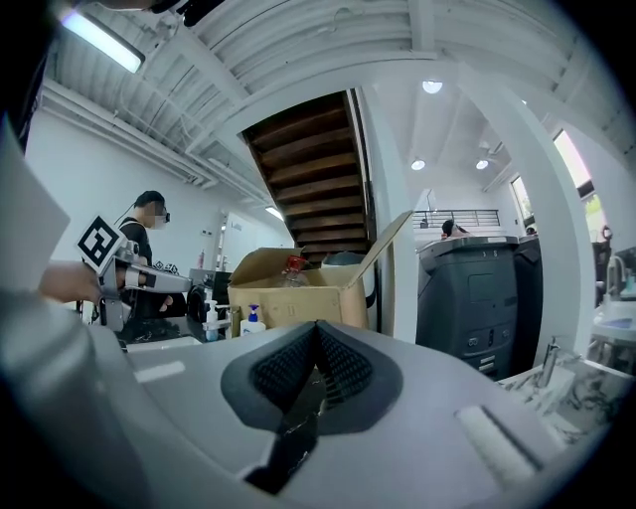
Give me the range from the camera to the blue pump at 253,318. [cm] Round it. 45 cm
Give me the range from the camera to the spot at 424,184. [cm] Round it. 444 cm
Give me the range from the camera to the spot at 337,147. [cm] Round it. 146 cm
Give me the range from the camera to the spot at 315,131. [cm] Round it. 139 cm
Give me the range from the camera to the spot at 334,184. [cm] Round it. 175 cm
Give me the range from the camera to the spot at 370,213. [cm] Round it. 207 cm
